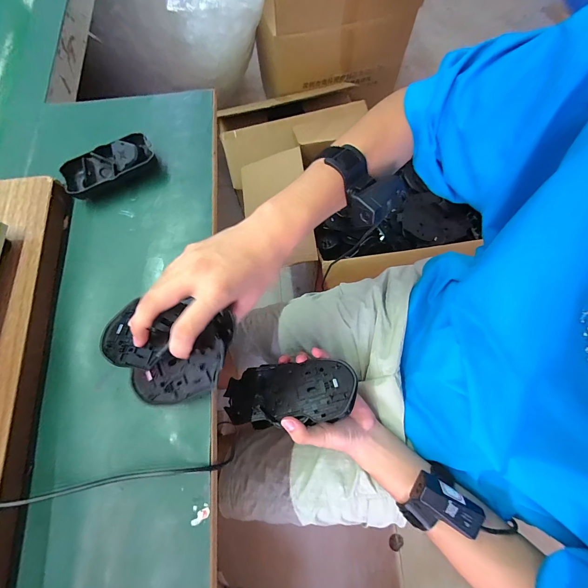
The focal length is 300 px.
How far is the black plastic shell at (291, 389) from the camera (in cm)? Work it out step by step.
Opposite edges: (224, 396), (357, 387)
Real size: about 16.5 cm
Size in the image = sqrt((357 - 224)^2 + (396 - 387)^2) = 133 px
Distance from the camera = focal length * real size / size in the image = 300 * 16.5 / 133 = 37.2 cm
